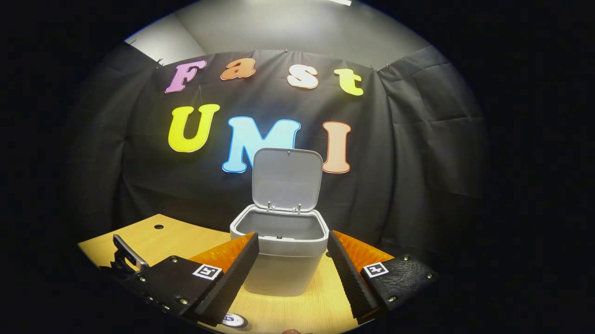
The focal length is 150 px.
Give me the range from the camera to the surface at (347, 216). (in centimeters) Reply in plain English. I'd estimate 70.5 cm.
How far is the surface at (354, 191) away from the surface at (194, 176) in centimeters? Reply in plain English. About 79.1 cm, straight-line.
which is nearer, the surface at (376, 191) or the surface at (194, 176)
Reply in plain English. Should be the surface at (194, 176).
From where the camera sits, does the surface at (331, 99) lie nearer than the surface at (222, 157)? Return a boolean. False
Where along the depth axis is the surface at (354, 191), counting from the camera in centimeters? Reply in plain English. It's 71.1 cm away.
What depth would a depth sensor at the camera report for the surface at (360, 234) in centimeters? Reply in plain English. It's about 70.3 cm away.
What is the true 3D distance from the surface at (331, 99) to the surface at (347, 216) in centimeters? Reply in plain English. I get 71.0 cm.
